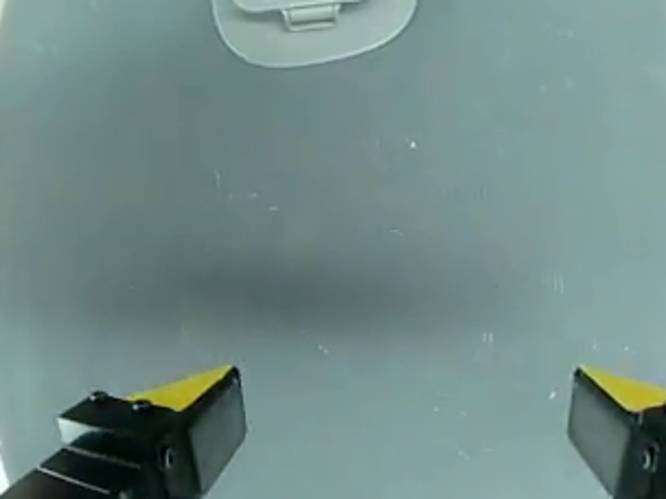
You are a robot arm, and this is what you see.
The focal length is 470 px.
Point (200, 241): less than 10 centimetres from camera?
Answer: No
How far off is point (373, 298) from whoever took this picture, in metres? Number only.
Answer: 0.174
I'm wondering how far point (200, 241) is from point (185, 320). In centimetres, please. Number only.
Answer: 3.2
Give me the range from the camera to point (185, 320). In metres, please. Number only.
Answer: 0.178
